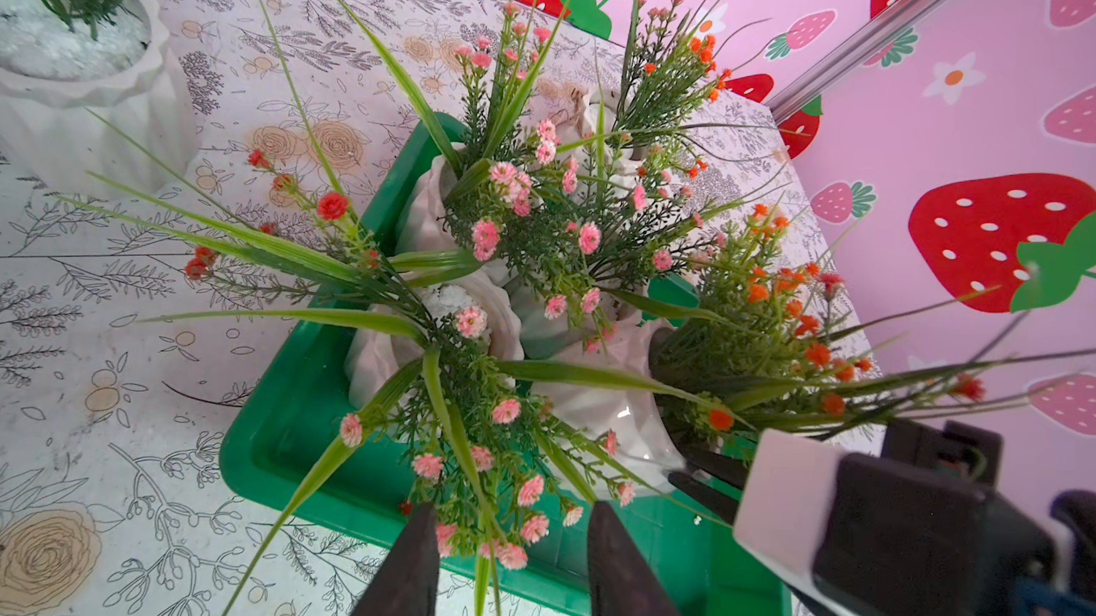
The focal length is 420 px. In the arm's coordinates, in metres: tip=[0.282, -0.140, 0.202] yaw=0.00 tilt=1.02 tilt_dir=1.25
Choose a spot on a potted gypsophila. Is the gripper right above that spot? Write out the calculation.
Potted gypsophila: at (50, 40)
Where the gripper would land: (445, 514)
Error right in the picture ≈ -0.188 m
Error up in the picture ≈ 0.189 m
Picture right, in the arm's axes = (cos(yaw), sin(yaw)) = (cos(0.00), sin(0.00)) = (1.000, 0.000)
Picture up, in the arm's axes = (-sin(yaw), cos(yaw)) = (0.000, 1.000)
Move = error right × picture right + error up × picture up = -0.188 × (1.000, 0.000) + 0.189 × (0.000, 1.000) = (-0.188, 0.189) m
Goal = tip + move = (0.282, -0.140) + (-0.188, 0.189) = (0.094, 0.049) m
Length of the move = √((-0.188)² + 0.189²) = 0.267 m
Lined up (within 0.02 m)? 0.267 ≥ 0.02, so no
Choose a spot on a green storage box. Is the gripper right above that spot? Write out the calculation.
Green storage box: at (723, 589)
Where the gripper would land: (445, 514)
Error right in the picture ≈ 0.266 m
Error up in the picture ≈ -0.050 m
Picture right, in the arm's axes = (cos(yaw), sin(yaw)) = (cos(0.00), sin(0.00)) = (1.000, 0.000)
Picture up, in the arm's axes = (-sin(yaw), cos(yaw)) = (0.000, 1.000)
Move = error right × picture right + error up × picture up = 0.266 × (1.000, 0.000) + (-0.050) × (0.000, 1.000) = (0.266, -0.050) m
Goal = tip + move = (0.282, -0.140) + (0.266, -0.050) = (0.548, -0.190) m
Length of the move = √(0.266² + (-0.050)²) = 0.271 m
Lined up (within 0.02 m)? 0.271 ≥ 0.02, so no
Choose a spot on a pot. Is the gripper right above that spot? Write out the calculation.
Pot: at (33, 116)
Where the gripper would land: (445, 514)
Error right in the picture ≈ -0.177 m
Error up in the picture ≈ 0.146 m
Picture right, in the arm's axes = (cos(yaw), sin(yaw)) = (cos(0.00), sin(0.00)) = (1.000, 0.000)
Picture up, in the arm's axes = (-sin(yaw), cos(yaw)) = (0.000, 1.000)
Move = error right × picture right + error up × picture up = -0.177 × (1.000, 0.000) + 0.146 × (0.000, 1.000) = (-0.177, 0.146) m
Goal = tip + move = (0.282, -0.140) + (-0.177, 0.146) = (0.105, 0.006) m
Length of the move = √((-0.177)² + 0.146²) = 0.229 m
Lined up (within 0.02 m)? 0.229 ≥ 0.02, so no
